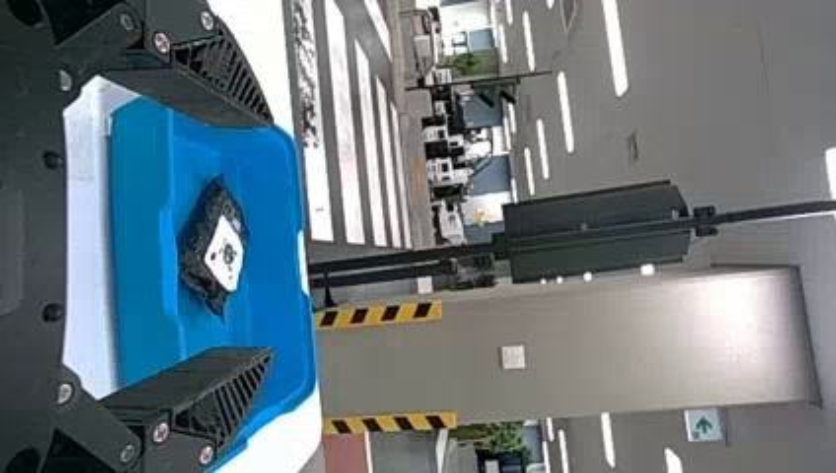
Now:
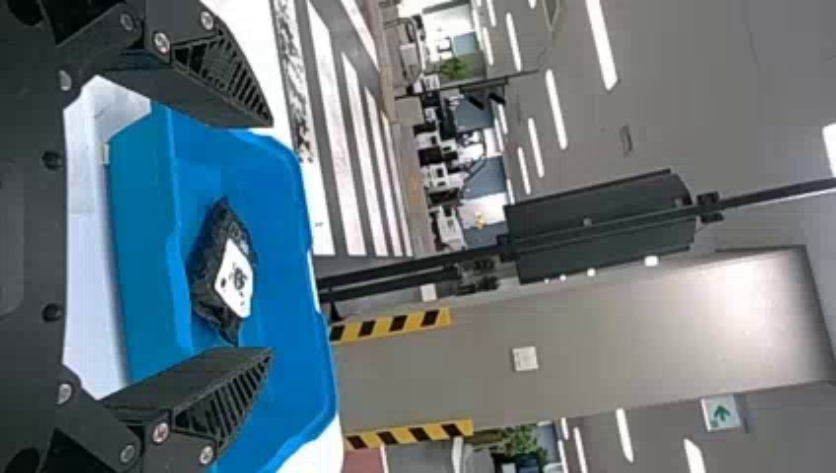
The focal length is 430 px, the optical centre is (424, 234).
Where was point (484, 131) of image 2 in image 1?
[492, 128]
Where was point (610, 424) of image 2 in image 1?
[594, 428]
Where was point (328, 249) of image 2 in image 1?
[326, 235]
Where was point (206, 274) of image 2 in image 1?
[196, 247]
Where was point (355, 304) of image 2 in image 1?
[350, 291]
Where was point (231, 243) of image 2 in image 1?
[224, 219]
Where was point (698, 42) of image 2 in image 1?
[711, 55]
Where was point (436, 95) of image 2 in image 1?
[447, 89]
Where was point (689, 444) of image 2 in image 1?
[669, 453]
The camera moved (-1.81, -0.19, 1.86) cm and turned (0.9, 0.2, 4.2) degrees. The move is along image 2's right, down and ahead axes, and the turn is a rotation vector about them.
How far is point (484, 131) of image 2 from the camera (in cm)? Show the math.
Same point in image 1: (492, 128)
Lens distortion: small
Without the rotation = (492, 128) rotated by (-0.9, -0.2, -4.2) degrees = (483, 131)
Disparity in x = 483 - 484 = -1 px, too small to triangulate
Depth: about 800.2 cm
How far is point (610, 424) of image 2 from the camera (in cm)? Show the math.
Same point in image 1: (594, 428)
Lens distortion: small
Without the rotation = (594, 428) rotated by (-0.9, -0.2, -4.2) degrees = (608, 423)
Disparity in x = 608 - 610 = -2 px, too small to triangulate
Depth: about 559.2 cm
